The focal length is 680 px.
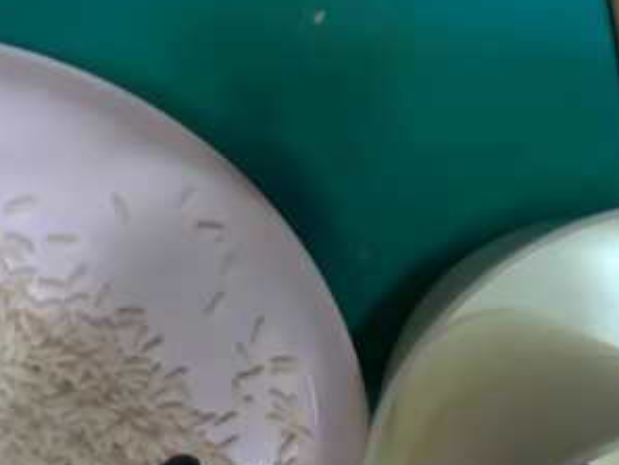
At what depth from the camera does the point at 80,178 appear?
0.152m

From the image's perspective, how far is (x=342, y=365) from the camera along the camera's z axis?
15.6 cm

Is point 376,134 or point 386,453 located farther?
point 376,134

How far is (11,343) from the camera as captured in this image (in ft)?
0.511

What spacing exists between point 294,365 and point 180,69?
0.240 feet

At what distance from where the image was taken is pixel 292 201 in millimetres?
165

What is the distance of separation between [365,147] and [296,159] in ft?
0.055

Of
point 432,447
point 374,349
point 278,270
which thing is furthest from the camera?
point 374,349

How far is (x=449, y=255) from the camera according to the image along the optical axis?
0.169 metres

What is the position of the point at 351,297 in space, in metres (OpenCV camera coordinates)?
(0.011, 0.016, 0.170)

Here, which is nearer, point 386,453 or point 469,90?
point 386,453

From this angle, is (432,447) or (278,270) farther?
(278,270)

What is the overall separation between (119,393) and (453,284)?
0.082 m

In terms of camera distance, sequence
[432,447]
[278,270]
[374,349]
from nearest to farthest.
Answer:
[432,447], [278,270], [374,349]

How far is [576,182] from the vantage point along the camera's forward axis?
0.543ft

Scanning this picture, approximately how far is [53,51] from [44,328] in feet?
0.201

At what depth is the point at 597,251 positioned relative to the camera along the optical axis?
153mm

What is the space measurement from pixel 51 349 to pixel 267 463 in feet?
0.187

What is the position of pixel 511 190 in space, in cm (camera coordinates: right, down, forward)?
(5.1, -1.0, 16.6)

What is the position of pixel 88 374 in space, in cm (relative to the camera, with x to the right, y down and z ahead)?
(-5.0, 3.2, 15.9)

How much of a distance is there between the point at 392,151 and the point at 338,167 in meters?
0.014

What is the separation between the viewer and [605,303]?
0.158 m

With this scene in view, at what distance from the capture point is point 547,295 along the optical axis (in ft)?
0.519
